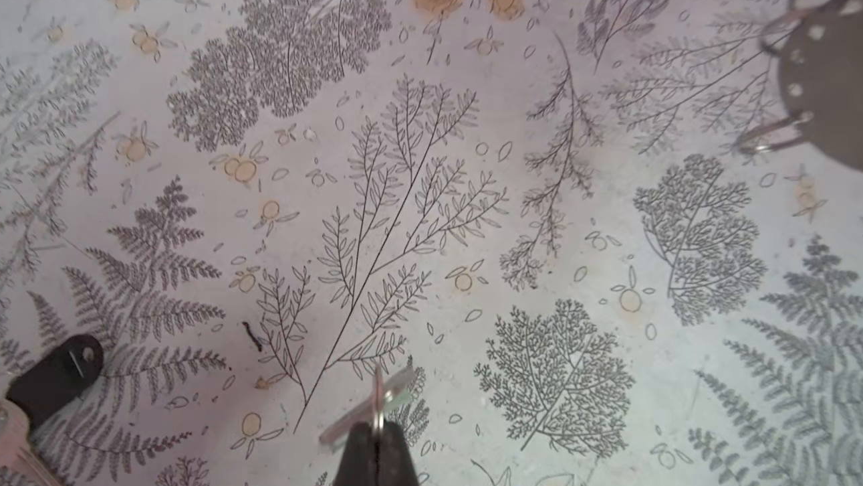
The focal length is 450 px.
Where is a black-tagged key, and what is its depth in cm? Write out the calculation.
Position in the image: (60, 376)
Opposite edges: (21, 408), (101, 345)
Size in pixels = √((101 - 21)² + (408 - 345)²) = 102 px
Real size ≈ 4.2 cm
Depth = focal length · real size / size in pixels = 450 · 4.2 / 102 = 18.5 cm
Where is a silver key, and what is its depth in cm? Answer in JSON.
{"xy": [3, 446], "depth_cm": 19.1}
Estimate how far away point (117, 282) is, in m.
0.213
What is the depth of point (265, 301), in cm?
20.6
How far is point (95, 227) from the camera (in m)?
0.223
